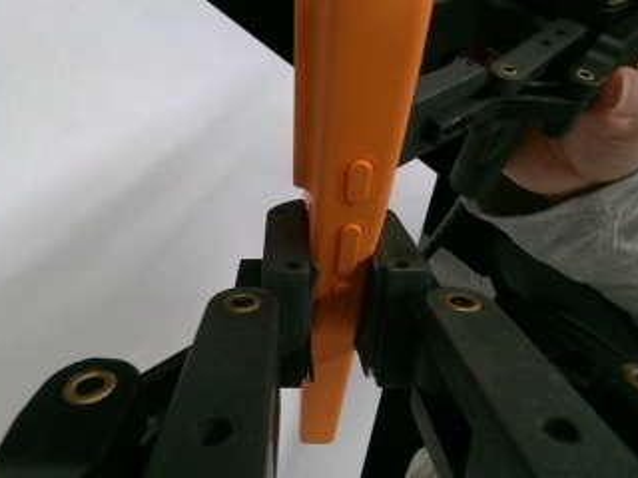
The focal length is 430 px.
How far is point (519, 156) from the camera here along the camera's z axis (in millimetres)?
227

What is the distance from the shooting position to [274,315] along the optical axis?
7.3 cm

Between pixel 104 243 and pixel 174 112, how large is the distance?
15.1 centimetres

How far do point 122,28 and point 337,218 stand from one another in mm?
405

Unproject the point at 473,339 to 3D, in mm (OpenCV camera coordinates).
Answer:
(23, 15, 67)

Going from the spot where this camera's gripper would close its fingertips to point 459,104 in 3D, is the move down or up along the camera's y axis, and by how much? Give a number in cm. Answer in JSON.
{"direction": "up", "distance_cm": 4.4}

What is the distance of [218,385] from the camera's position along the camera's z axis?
57 mm

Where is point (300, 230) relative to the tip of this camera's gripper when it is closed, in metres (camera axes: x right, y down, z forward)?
(-0.009, -0.004, -0.011)

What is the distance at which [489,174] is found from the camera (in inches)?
8.82

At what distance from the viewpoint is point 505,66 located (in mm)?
130

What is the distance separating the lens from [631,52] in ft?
0.509

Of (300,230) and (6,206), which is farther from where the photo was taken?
(6,206)

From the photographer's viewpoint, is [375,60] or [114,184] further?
[114,184]

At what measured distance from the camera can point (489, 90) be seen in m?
0.129

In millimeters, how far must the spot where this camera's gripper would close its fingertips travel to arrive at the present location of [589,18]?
126

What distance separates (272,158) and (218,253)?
131 millimetres

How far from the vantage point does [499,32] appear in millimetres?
174

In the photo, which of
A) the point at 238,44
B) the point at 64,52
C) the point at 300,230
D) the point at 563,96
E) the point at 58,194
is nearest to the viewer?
the point at 300,230

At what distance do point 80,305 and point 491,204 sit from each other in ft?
0.848

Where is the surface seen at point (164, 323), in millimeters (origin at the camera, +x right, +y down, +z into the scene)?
(-92, 50, 253)

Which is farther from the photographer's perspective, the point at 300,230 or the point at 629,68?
the point at 629,68

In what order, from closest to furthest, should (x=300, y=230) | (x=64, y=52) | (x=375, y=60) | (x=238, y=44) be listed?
(x=375, y=60) < (x=300, y=230) < (x=64, y=52) < (x=238, y=44)

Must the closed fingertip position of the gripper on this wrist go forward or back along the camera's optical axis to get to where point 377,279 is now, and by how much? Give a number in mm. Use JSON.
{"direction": "back", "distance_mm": 26}

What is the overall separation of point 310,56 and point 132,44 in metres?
0.389

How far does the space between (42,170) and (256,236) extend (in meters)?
0.149

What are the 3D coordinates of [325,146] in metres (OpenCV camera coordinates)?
(0.001, -0.016, 0.074)

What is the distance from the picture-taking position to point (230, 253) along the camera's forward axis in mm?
309
